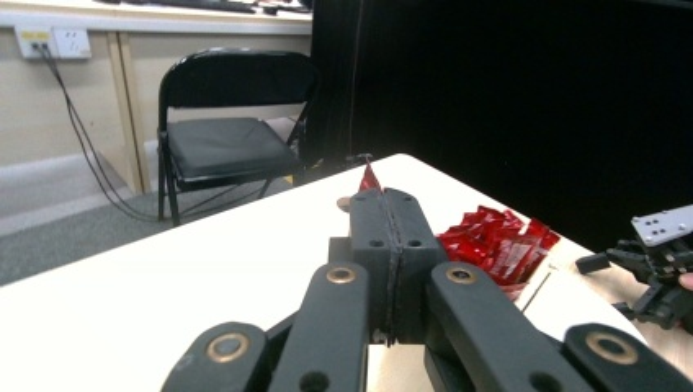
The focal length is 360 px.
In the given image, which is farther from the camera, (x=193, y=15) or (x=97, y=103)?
(x=193, y=15)

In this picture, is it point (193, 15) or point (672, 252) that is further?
point (193, 15)

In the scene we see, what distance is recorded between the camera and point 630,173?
0.962 m

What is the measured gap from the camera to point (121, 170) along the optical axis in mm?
1449

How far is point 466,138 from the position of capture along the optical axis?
51.70 inches

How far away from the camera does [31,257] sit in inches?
45.12

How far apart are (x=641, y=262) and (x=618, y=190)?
0.671m

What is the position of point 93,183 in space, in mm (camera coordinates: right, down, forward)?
(-1000, -50, 1392)

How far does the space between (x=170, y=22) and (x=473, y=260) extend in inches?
56.93

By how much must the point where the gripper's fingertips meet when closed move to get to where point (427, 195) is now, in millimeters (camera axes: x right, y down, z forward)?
(135, -9, 523)

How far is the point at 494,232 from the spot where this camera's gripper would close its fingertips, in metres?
0.199

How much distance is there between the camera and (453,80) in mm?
1291

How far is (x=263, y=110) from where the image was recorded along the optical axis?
1.802 m

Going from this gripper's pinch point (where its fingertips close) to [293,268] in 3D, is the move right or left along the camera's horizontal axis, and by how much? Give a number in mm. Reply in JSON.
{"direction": "left", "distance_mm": 74}

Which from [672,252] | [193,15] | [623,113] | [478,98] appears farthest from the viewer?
[193,15]

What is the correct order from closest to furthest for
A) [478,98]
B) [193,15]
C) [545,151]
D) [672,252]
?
[672,252] → [545,151] → [478,98] → [193,15]

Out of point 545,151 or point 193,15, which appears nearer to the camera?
point 545,151

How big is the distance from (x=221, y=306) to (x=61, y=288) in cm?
15.9

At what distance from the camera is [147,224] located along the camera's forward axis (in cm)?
136.4

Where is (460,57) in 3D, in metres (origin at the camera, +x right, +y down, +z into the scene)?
(0.401, -0.490, 1.252)

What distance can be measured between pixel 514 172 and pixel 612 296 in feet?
2.561

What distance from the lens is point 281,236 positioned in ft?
1.570

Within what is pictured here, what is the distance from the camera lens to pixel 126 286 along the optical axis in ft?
1.207

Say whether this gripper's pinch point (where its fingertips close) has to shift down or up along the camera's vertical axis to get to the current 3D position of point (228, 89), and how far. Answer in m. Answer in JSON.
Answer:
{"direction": "up", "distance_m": 0.292}

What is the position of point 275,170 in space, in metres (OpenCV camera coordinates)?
(-0.232, -0.083, 1.152)

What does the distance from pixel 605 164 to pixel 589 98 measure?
191 mm

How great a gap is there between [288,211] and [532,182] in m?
0.953
